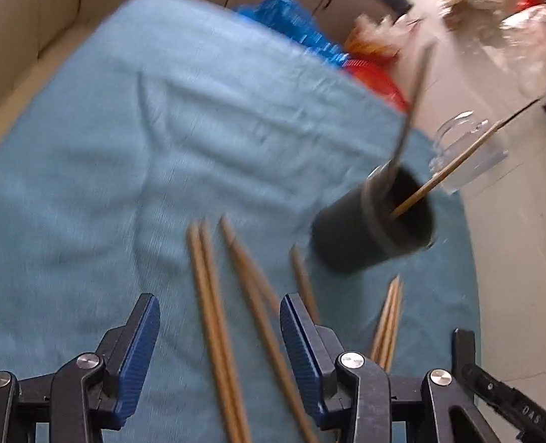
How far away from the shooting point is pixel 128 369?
7.0 cm

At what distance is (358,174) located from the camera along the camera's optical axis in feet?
1.304

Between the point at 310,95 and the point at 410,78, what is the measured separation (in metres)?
0.828

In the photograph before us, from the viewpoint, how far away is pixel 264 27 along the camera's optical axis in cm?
75.2

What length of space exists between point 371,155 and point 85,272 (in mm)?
396

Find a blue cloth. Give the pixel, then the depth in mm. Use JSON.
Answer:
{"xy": [73, 188], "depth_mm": 206}

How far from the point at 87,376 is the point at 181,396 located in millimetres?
155

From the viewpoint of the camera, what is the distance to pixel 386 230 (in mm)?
236

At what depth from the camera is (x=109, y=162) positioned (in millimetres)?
231

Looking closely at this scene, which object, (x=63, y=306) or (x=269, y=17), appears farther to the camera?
(x=269, y=17)

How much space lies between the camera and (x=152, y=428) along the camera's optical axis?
0.168 meters

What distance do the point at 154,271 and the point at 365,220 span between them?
0.172m

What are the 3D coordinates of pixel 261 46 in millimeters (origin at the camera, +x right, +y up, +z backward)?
(-9, 269, -424)

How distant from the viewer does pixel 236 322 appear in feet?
0.770

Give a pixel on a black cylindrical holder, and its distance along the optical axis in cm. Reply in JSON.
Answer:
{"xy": [369, 228], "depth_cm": 24.6}

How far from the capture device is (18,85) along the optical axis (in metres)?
0.869

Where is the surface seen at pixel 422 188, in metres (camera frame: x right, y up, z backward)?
(0.143, 0.030, -0.268)

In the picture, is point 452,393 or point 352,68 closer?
point 452,393

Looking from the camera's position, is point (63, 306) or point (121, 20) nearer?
point (63, 306)
